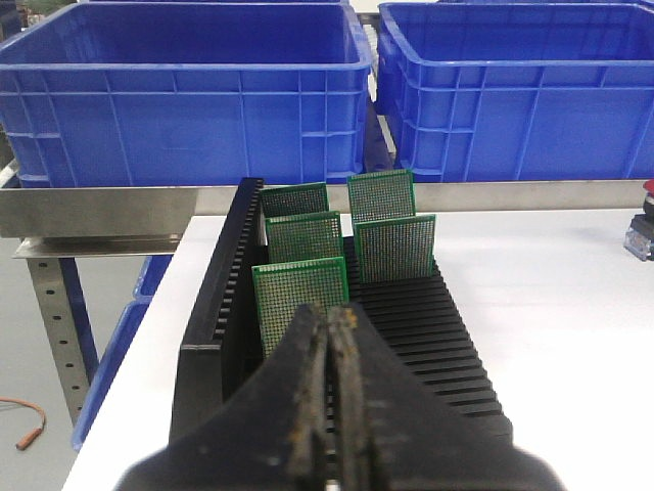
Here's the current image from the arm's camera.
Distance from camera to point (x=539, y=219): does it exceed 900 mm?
No.
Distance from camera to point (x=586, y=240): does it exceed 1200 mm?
No.
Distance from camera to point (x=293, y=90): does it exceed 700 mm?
No.
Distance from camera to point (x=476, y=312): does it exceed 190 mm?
Yes.
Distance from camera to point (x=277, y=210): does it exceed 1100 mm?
No.
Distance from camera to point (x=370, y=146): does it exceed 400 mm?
Yes.
